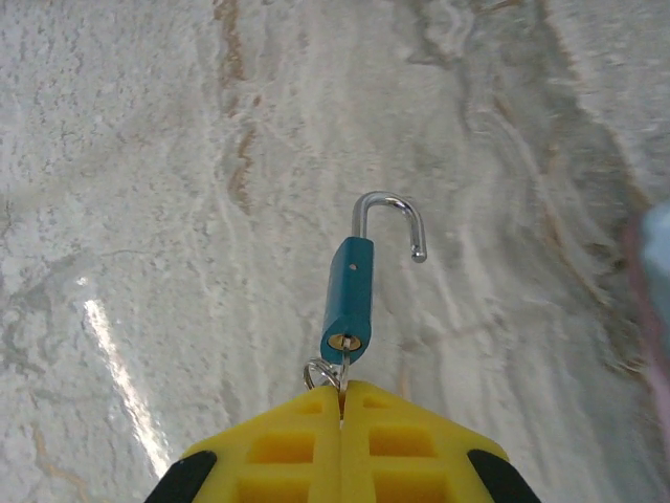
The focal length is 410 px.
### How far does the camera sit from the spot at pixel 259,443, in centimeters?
7.0

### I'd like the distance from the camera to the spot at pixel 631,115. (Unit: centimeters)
16.3

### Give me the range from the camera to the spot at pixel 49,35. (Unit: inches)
6.3

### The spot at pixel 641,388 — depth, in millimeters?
140

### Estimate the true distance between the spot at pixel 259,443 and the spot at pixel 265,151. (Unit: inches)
4.3

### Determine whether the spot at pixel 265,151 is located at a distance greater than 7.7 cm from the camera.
Yes.

